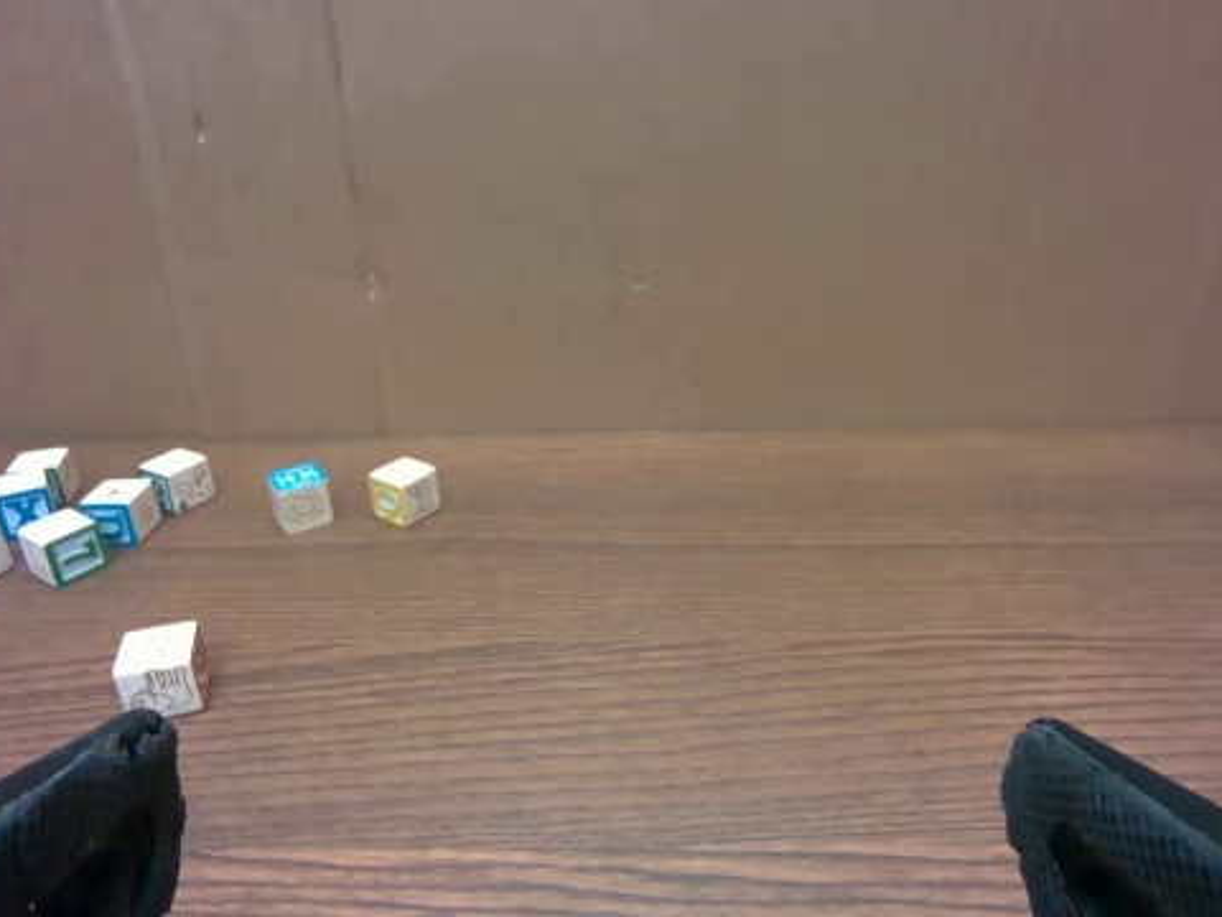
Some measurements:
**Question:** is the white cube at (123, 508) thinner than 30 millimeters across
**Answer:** no

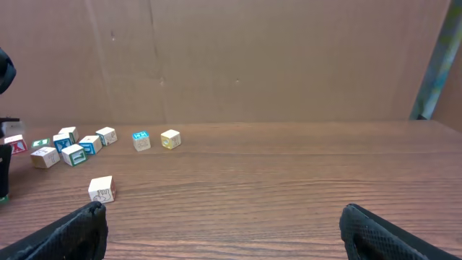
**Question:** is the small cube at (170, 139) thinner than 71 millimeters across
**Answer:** yes

